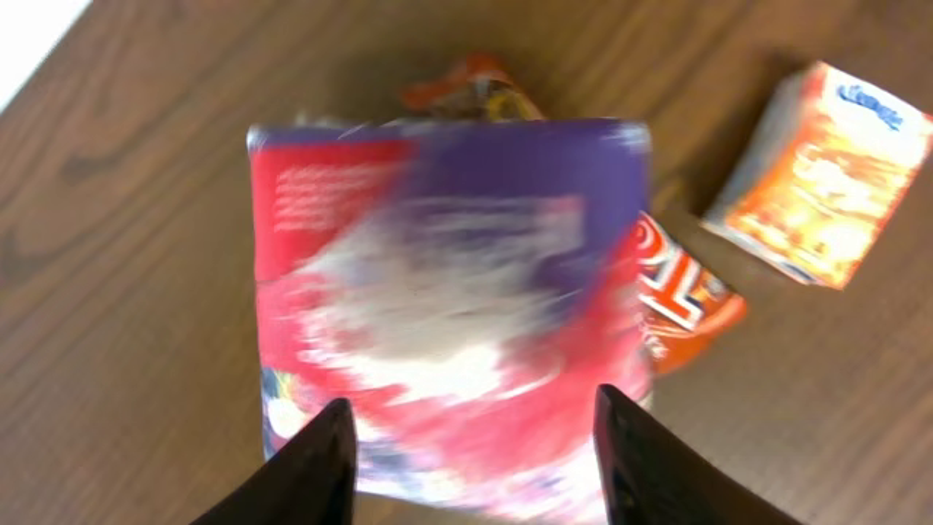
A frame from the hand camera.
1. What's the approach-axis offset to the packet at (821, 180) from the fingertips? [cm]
~10.7 cm
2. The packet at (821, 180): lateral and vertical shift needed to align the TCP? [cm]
13.8 cm to the right, 2.4 cm up
